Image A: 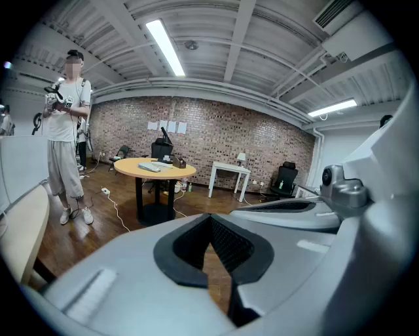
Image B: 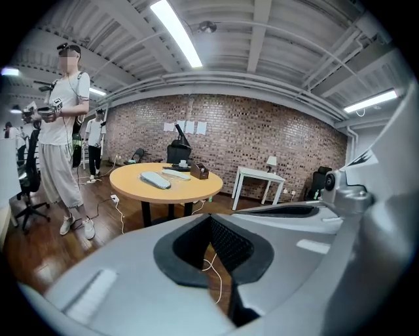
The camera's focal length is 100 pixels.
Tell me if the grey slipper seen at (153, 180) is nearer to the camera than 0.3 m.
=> no
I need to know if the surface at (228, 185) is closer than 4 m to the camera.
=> yes
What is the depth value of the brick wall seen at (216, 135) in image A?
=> 2.53 m
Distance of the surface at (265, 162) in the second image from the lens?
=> 2.05 m
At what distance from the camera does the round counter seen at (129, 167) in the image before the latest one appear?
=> 0.82 m
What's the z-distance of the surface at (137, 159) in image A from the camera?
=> 1.22 m
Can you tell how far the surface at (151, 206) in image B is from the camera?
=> 1.46 m
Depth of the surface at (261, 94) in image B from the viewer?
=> 1.86 m
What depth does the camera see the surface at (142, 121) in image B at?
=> 2.54 m
